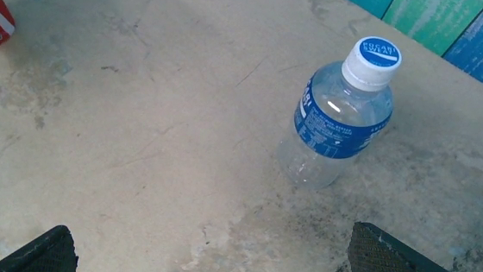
Query: Is it a mistake to try to cover the white cap seen at <373, 63> with a cloth cut exactly to the outline of the bottle seen at <343, 109>?
Result: no
Query: Does the bottle seen at <343, 109> need a bigger clear spot on the shelf than the white cap seen at <373, 63> before the robot sets it down?
Result: yes
Query: Counting pixel rows from the top of the image, which of the bottle seen at <343, 109> or the white cap seen at <373, 63> has the lower row index?
Result: the white cap
Query: If each half of the frame held a separate inventory, which half's inventory, left or right, would contain the white cap seen at <373, 63>?
Result: right
